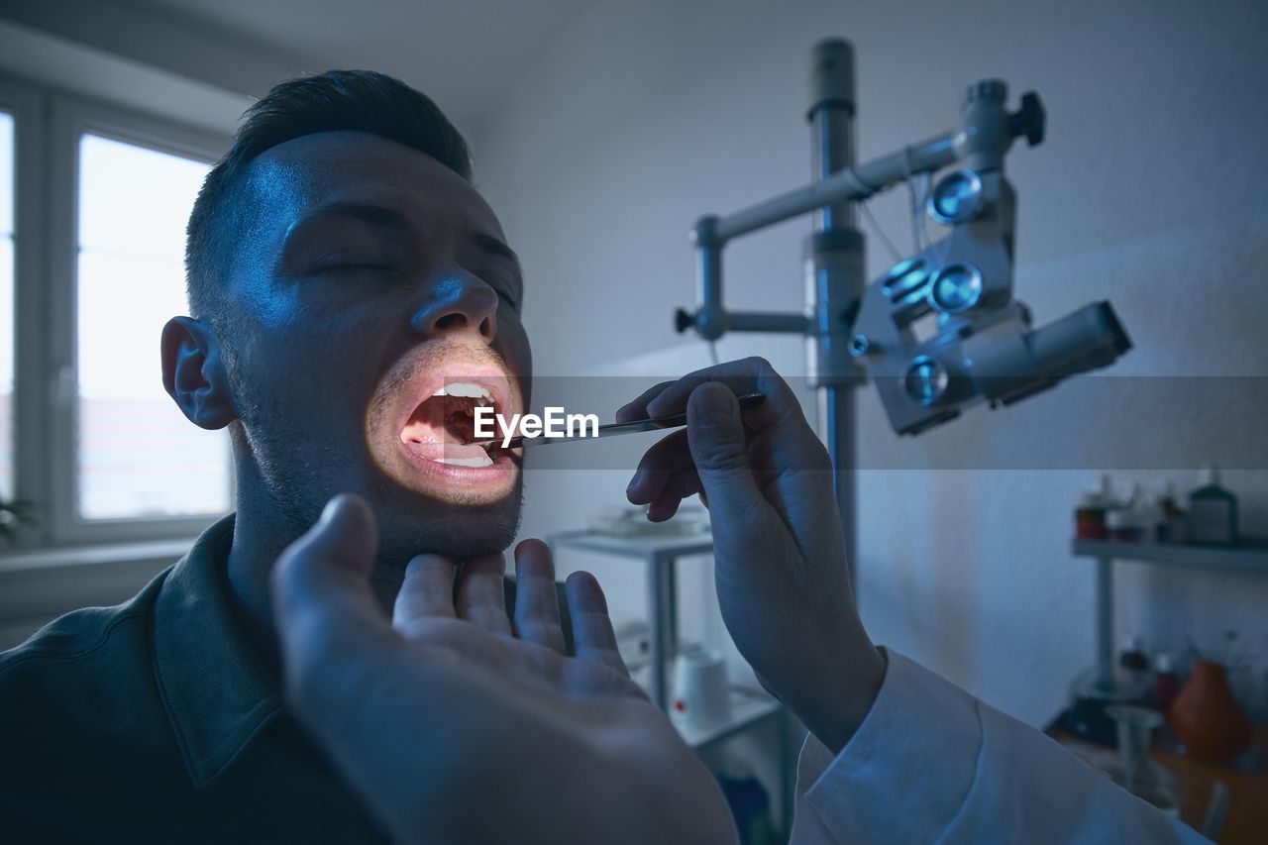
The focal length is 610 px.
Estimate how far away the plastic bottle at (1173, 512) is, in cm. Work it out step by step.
Opposite edges: (1170, 482), (1175, 543)
Real size ≈ 8.7 cm
Size in pixels = sqrt((1175 - 1170)^2 + (543 - 482)^2) = 61 px
Distance = focal length * real size / size in pixels = 610 * 8.7 / 61 = 87.0 cm
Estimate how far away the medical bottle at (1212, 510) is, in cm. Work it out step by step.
Opposite edges: (1215, 465), (1214, 545)
Real size ≈ 11.0 cm
Size in pixels = sqrt((1215 - 1214)^2 + (545 - 465)^2) = 80 px
Distance = focal length * real size / size in pixels = 610 * 11.0 / 80 = 83.9 cm
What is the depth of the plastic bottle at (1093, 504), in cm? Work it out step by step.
Opposite edges: (1102, 475), (1102, 540)
Real size ≈ 9.9 cm
Size in pixels = 540 - 475 = 65 px
Distance = focal length * real size / size in pixels = 610 * 9.9 / 65 = 92.9 cm
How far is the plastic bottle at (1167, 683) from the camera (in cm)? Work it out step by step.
Opposite edges: (1167, 652), (1166, 713)
Real size ≈ 8.7 cm
Size in pixels = sqrt((1167 - 1166)^2 + (713 - 652)^2) = 61 px
Distance = focal length * real size / size in pixels = 610 * 8.7 / 61 = 87.0 cm
